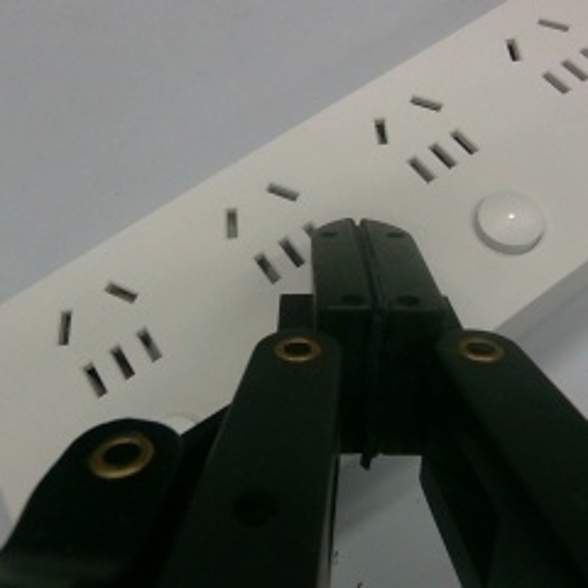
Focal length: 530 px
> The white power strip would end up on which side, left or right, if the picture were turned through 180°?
left
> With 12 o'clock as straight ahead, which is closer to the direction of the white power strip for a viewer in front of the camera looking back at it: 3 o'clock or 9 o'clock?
9 o'clock
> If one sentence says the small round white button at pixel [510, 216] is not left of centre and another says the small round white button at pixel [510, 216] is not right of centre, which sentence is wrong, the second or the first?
the second
